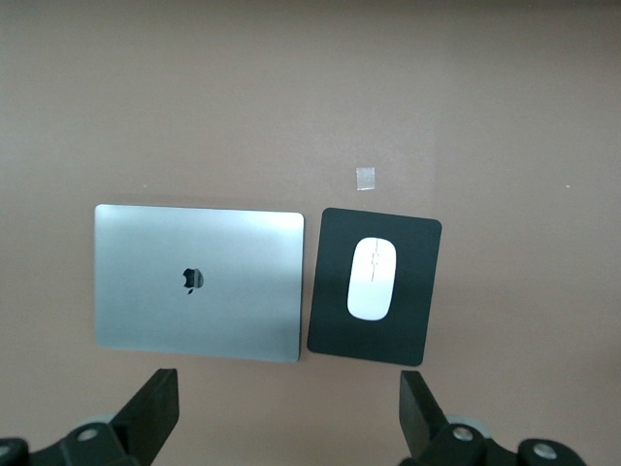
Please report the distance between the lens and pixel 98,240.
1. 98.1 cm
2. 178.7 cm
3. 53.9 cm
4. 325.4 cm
3
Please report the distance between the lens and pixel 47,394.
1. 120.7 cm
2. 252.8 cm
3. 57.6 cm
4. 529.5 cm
3
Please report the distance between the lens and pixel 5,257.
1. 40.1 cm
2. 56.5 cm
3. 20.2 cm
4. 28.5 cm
2
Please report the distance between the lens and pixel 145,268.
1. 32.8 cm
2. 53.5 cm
2
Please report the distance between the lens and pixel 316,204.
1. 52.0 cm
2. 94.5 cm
1
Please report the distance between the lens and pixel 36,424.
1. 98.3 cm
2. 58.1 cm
2
